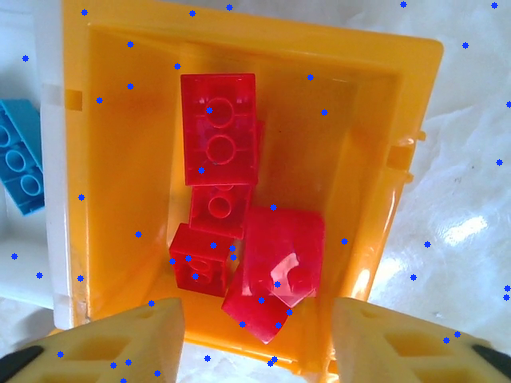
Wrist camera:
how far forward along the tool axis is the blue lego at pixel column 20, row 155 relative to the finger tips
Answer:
10.7 centimeters
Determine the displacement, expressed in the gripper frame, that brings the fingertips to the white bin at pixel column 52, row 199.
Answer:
8.2 centimeters left; 1.6 centimeters up; 4.3 centimeters forward
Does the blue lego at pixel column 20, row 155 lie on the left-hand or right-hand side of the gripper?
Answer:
left
